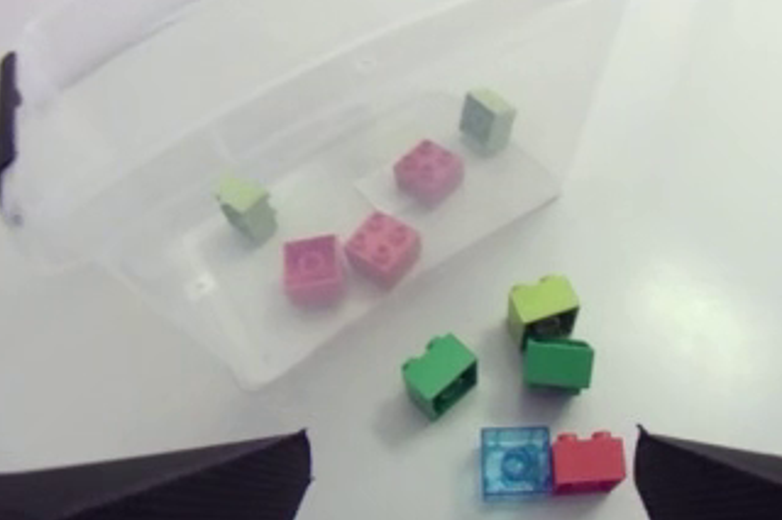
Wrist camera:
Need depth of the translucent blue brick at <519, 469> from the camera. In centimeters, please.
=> 24.1 centimeters
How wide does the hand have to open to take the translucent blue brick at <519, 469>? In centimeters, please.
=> 3.0 centimeters
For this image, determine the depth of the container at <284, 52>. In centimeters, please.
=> 30.0 centimeters
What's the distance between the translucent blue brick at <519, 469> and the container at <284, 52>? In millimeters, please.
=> 271 millimeters
